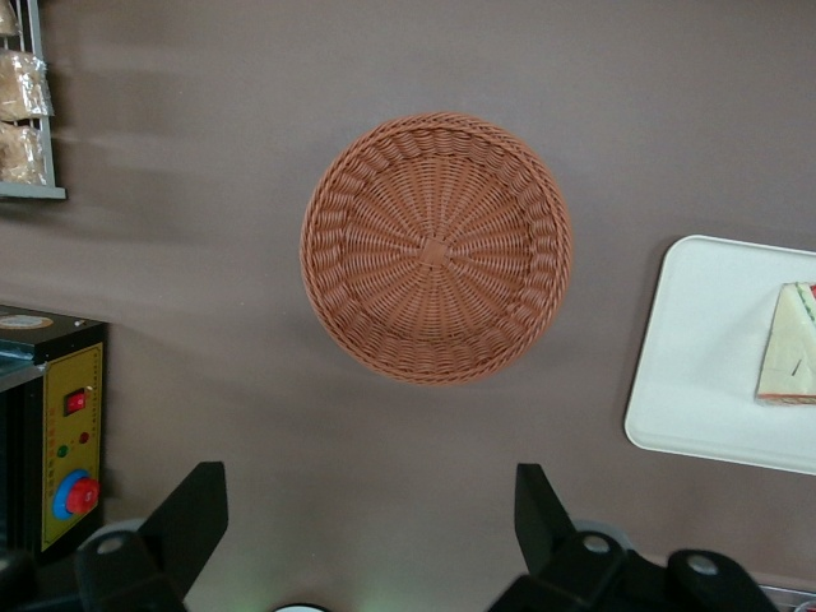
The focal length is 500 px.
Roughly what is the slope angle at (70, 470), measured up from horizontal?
89°
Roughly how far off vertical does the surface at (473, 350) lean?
48°
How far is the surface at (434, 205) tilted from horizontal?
3°
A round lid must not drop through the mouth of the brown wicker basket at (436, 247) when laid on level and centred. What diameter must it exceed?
274 mm
